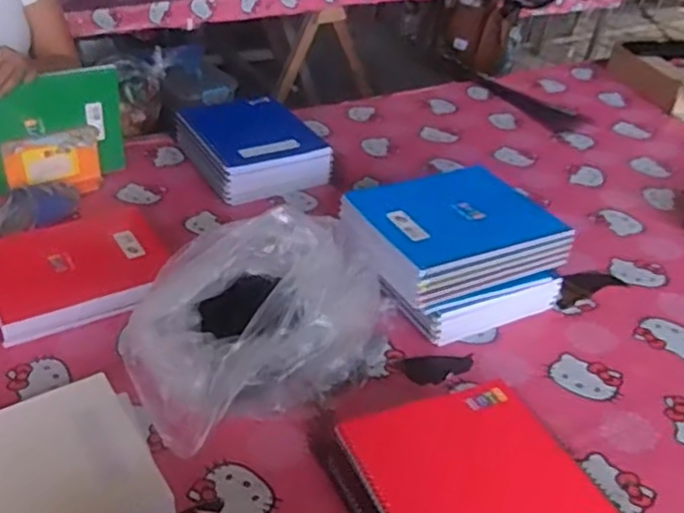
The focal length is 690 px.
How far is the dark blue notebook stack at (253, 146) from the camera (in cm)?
131.1
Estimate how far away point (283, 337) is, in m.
0.79
